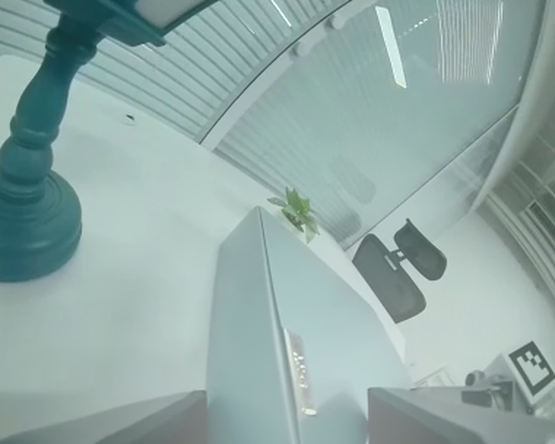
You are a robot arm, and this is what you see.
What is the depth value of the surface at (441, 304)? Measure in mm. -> Roughly 2109 millimeters
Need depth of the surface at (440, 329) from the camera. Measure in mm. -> Roughly 1994 millimeters
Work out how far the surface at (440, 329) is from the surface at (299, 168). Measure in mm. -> Roughly 2622 millimeters
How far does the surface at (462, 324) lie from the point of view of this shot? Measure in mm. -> Roughly 1914 millimeters
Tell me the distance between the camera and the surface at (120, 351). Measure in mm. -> Roughly 79 millimeters
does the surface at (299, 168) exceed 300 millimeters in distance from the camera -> Yes
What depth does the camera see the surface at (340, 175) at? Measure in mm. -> Roughly 801 millimeters
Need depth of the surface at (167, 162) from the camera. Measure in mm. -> Roughly 274 millimeters
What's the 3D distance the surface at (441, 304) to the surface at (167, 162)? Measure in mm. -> Roughly 2948 millimeters
